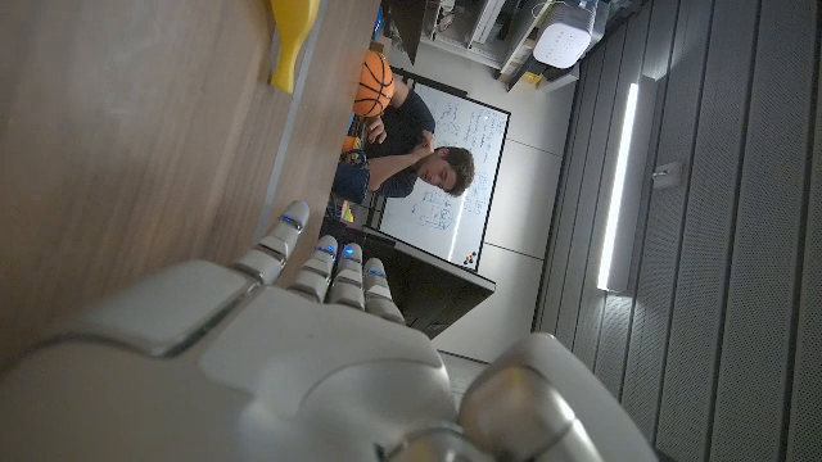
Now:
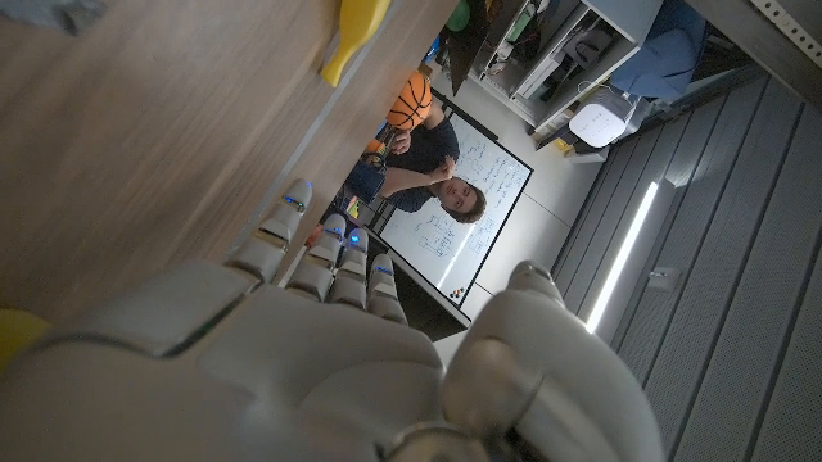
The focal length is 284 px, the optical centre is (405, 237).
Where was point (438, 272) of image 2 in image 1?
[445, 245]
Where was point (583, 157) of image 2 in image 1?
[556, 82]
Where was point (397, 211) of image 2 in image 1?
[389, 200]
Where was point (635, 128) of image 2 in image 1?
[600, 35]
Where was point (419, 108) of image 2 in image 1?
[383, 88]
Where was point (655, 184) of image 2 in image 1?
[635, 84]
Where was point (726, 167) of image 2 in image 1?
[702, 42]
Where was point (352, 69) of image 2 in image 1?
[303, 68]
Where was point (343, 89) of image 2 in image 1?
[301, 94]
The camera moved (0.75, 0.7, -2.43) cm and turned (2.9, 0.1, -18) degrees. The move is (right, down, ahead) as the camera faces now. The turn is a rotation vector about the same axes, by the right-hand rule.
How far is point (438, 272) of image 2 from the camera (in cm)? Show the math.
Match in image 1: (445, 245)
Lens distortion: small
Without the rotation = (445, 245) rotated by (-2.9, -0.1, 18) degrees = (438, 271)
Shift in y = 271 - 272 = -1 px, too small to triangulate
Estimated depth ≈ 205.3 cm
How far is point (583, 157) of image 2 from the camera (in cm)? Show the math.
Match in image 1: (556, 82)
Lens distortion: small, but non-square pixels can throw off triangulation
Estimated depth ≈ 238.9 cm
